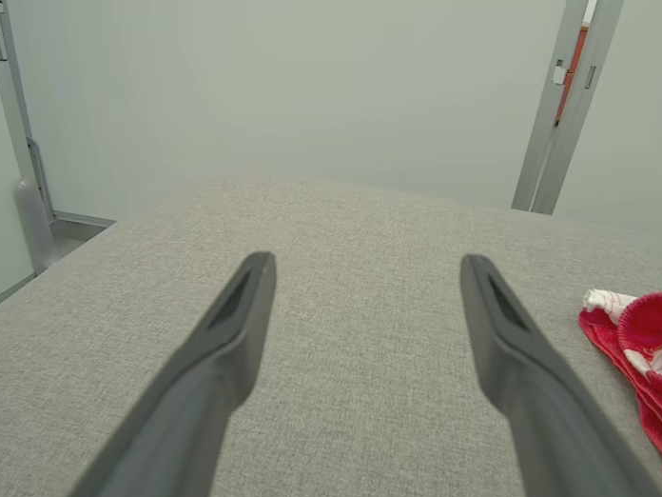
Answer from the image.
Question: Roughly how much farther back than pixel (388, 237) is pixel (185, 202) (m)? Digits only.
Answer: 0.065

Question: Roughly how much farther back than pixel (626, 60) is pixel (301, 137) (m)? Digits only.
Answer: 0.180

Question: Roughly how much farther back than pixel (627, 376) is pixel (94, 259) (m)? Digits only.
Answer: 0.122

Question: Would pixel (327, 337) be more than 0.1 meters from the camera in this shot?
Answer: Yes.

